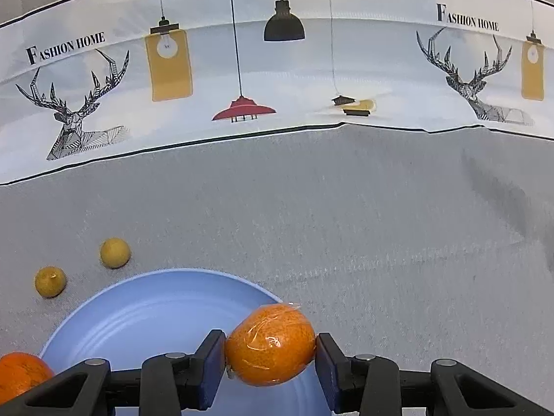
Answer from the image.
Input: Would you say the orange fruit at 273,344 or the blue plate at 145,316 is farther from the camera? Use a full sentence.
Output: Of the orange fruit at 273,344 and the blue plate at 145,316, the one farther from the camera is the blue plate.
Input: Judging by the image, how wide do you think the orange fruit at 273,344 is? Round it. Use a full sentence.
Output: The estimated width of the orange fruit at 273,344 is 4 cm.
